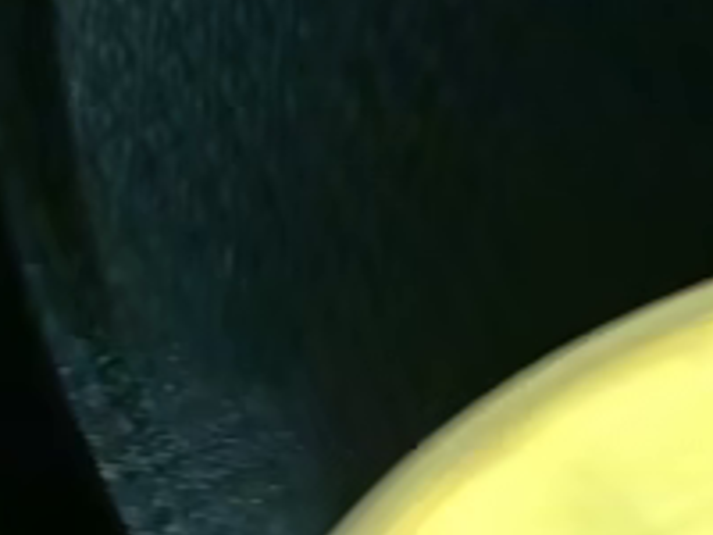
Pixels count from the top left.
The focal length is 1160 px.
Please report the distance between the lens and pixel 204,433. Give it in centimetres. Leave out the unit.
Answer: 12.9
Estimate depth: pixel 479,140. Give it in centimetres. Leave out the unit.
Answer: 12.4
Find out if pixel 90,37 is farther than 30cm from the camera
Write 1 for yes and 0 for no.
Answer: 0
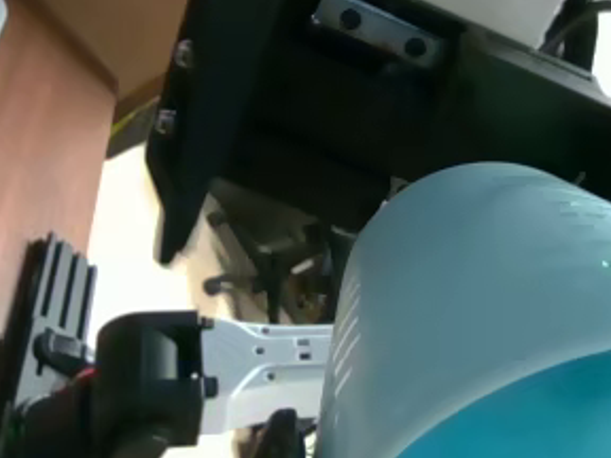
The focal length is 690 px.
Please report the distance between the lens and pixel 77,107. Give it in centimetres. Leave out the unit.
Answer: 79.2
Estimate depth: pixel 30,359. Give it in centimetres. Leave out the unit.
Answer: 52.5
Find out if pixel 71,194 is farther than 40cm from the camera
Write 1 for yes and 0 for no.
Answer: 1
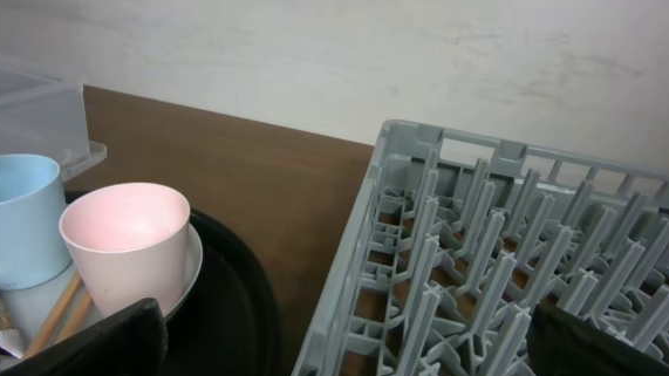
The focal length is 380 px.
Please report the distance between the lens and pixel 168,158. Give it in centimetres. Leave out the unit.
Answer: 51.8
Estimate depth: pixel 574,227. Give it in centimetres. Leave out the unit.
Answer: 43.1
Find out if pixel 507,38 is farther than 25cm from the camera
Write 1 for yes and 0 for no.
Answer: 1
